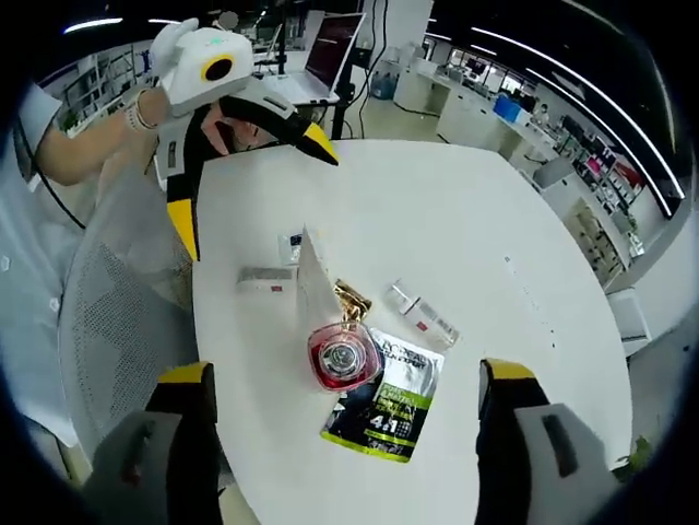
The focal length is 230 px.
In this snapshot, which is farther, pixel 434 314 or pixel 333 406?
pixel 434 314

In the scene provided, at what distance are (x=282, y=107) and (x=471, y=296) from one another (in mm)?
388

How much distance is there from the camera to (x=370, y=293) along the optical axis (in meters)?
0.333

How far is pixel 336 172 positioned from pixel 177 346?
46.5cm

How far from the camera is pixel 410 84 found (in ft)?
8.337

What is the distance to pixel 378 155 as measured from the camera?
1.849 ft

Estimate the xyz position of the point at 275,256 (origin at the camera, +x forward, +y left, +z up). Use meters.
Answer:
(0.345, 0.110, 0.009)

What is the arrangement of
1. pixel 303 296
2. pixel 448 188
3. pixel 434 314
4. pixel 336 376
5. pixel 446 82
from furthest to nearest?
1. pixel 446 82
2. pixel 448 188
3. pixel 434 314
4. pixel 303 296
5. pixel 336 376

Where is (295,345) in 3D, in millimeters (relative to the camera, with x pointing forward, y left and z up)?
(275, 65, -105)

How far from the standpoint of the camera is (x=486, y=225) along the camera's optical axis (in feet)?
1.563

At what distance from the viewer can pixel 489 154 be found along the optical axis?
0.784m

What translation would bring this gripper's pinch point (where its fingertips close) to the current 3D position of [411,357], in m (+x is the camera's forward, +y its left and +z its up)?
(0.154, -0.075, -0.071)

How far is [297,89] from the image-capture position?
0.490m

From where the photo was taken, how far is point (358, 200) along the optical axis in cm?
44.5

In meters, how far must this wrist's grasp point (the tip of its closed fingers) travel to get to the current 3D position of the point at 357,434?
0.173

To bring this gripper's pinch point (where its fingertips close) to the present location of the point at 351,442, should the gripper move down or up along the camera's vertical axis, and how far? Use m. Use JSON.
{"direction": "down", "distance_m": 0.157}

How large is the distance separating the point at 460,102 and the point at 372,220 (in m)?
2.757

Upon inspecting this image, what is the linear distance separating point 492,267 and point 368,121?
268.3 centimetres

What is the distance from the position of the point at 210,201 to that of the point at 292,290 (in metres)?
0.264

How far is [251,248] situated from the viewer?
346mm

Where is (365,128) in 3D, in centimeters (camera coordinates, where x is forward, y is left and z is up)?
(229.9, -21.0, 151.6)

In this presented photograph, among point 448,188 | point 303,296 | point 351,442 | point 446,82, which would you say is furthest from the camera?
point 446,82

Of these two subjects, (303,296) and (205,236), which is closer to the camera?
(303,296)

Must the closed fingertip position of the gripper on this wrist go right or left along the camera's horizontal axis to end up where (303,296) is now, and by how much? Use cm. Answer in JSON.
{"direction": "left", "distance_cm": 4.4}

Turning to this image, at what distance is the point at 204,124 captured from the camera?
182 millimetres

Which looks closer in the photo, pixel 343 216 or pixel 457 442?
pixel 457 442

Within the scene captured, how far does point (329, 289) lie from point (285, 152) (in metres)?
0.513
